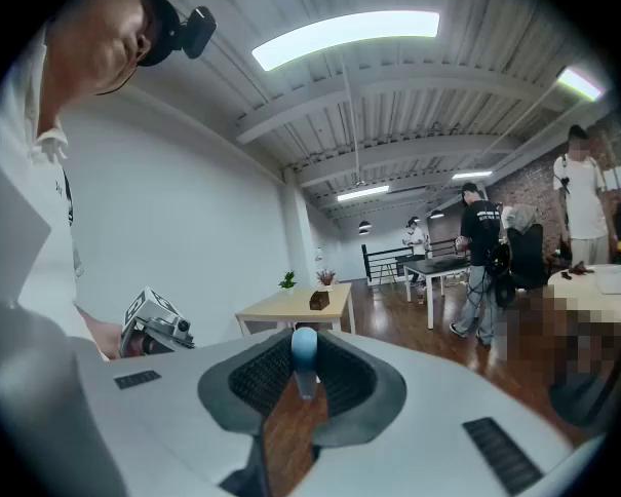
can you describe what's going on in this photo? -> it's a wide fisheye view of a big room with a white beamed ceiling, a dark wood floor and a few tables. a gripper in front is holding a small light blue object, and someone in a white shirt stands close by on the left holding a device. a few other people are standing around further back.
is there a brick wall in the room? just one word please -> yes
Distance of the spot at pixel <171, 262> from the lens (metres)? -> 0.816
Farther one, the spot at pixel <209, 221> or the spot near <304, 357>? -> spot at pixel <209, 221>
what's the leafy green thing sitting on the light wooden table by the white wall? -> a small potted plant
For this image, determine the depth of the spot at pixel <192, 139>. Use metres. -> 0.958
